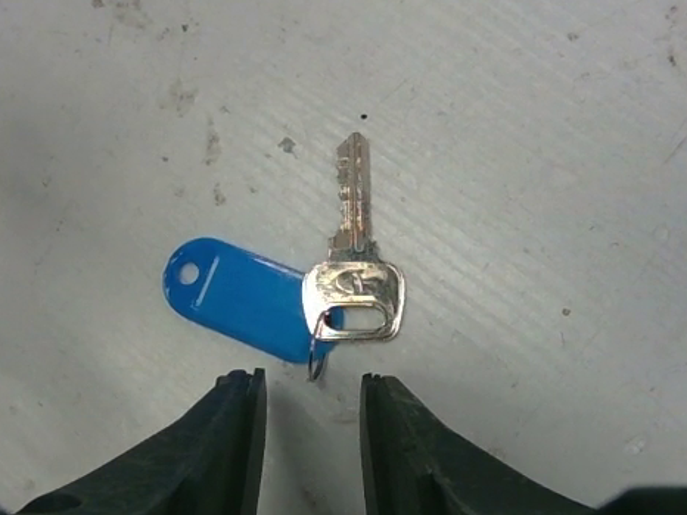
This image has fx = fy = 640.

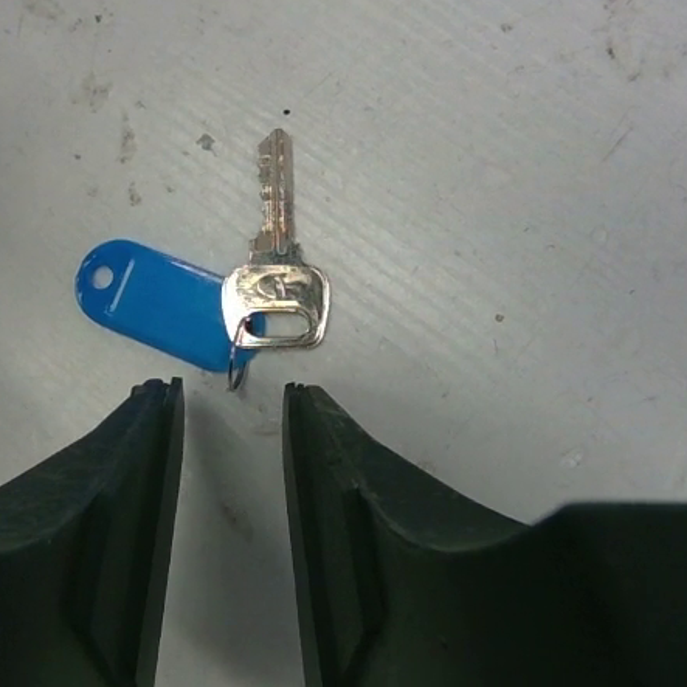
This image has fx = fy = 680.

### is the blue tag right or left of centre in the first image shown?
left

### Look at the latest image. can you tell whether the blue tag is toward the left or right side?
left

